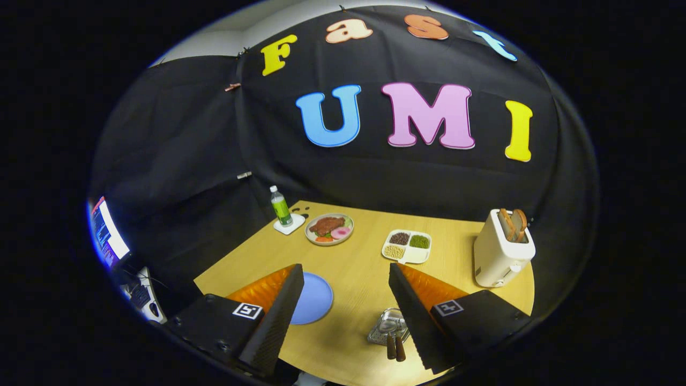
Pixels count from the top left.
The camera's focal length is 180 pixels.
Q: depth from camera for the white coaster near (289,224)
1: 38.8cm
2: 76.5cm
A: 2
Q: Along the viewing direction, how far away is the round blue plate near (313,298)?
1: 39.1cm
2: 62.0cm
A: 1
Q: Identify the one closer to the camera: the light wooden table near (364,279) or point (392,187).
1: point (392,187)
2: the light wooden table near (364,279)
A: 2
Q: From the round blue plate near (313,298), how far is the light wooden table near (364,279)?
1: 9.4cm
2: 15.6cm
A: 2
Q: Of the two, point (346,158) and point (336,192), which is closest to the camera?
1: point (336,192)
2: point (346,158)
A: 2
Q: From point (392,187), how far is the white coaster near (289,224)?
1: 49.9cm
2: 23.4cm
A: 1
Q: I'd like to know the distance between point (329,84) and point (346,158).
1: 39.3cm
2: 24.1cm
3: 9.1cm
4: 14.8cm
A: 1
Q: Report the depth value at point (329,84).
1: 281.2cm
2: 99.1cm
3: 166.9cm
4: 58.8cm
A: 4
